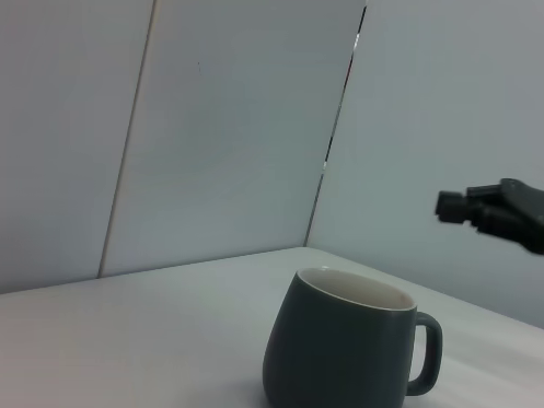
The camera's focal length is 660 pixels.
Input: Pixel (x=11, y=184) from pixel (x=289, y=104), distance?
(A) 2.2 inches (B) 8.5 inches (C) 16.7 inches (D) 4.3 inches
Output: (C) 16.7 inches
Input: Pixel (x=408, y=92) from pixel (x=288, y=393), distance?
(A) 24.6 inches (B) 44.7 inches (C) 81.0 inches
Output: (A) 24.6 inches
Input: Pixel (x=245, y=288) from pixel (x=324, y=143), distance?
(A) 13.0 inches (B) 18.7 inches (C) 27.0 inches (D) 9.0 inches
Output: (A) 13.0 inches
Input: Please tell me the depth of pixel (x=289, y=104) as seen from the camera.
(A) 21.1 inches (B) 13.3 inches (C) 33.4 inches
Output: (C) 33.4 inches
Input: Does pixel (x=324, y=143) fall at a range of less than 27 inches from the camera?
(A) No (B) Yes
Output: (A) No
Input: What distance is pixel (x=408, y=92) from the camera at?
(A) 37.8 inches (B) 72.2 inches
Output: (A) 37.8 inches
